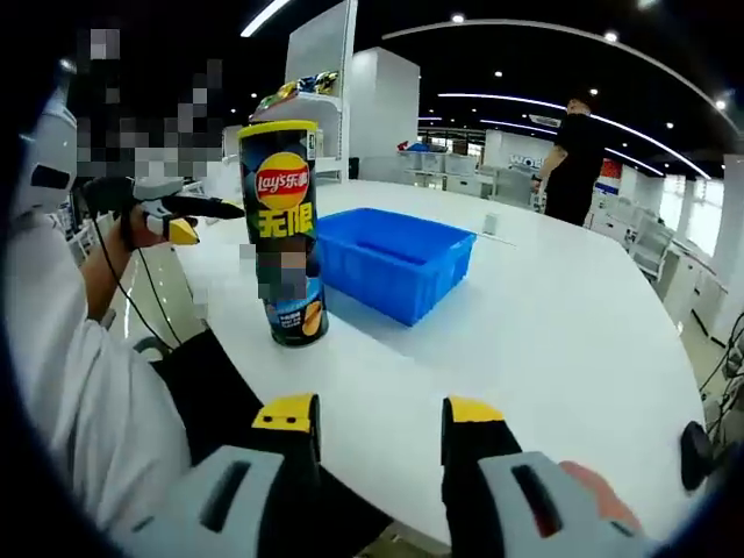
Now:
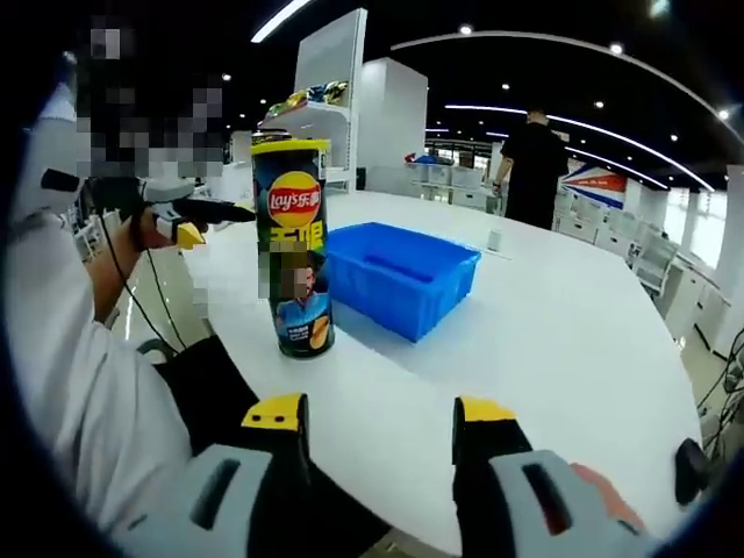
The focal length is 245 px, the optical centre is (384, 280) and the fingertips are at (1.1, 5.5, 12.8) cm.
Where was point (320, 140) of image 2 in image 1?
[308, 122]
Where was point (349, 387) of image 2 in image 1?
[343, 375]
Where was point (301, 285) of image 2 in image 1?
[291, 270]
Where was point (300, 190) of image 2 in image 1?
[288, 170]
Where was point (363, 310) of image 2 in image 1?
[356, 295]
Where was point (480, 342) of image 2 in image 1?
[477, 326]
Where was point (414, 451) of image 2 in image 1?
[409, 441]
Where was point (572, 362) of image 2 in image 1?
[570, 347]
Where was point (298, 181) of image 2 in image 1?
[286, 162]
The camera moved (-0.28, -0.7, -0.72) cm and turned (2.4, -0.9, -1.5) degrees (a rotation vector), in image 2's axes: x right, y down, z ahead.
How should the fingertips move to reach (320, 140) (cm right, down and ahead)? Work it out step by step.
Same point in image 1: (308, 122)
Lens distortion: too large to triangulate
Depth by eye: about 16.5 cm
Right of the camera: about -5.0 cm
Down from the camera: about -10.9 cm
Offset = (right, down, depth) - fingertips = (-5.0, -10.9, 16.5) - (1.1, 5.5, 12.8) = (-6.1, -16.4, 3.7) cm
Between the fingers? no
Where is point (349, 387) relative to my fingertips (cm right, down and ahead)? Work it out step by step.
Same point in image 1: (343, 375)
Lens distortion: small
Corrected for the turn = (343, 375) rotated by (-2.4, 0.9, 1.5) degrees = (344, 386)
Disparity in x = 344 - 349 = -5 px, too small to triangulate
Depth by eye: about 21.4 cm
Right of the camera: about -3.3 cm
Down from the camera: about 10.2 cm
Offset = (right, down, depth) - fingertips = (-3.3, 10.2, 21.4) - (1.1, 5.5, 12.8) = (-4.4, 4.7, 8.6) cm
Between the fingers? no
